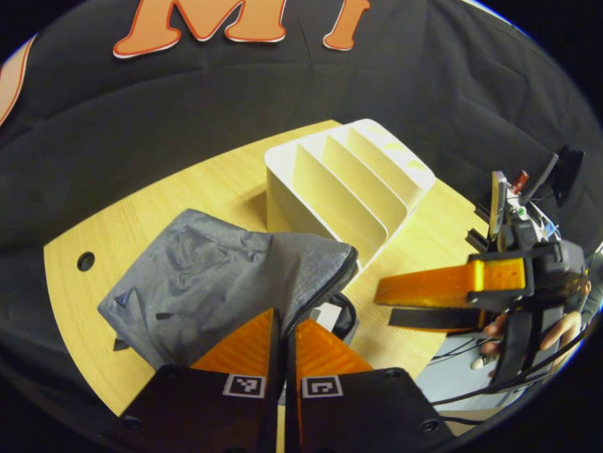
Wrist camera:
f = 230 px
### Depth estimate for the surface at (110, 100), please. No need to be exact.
0.25 m

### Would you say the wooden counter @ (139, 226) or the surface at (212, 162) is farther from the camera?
The surface at (212, 162)

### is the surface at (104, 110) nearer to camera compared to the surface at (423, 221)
Yes

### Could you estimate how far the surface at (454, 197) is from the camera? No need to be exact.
0.70 m

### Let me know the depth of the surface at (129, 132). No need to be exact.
0.34 m

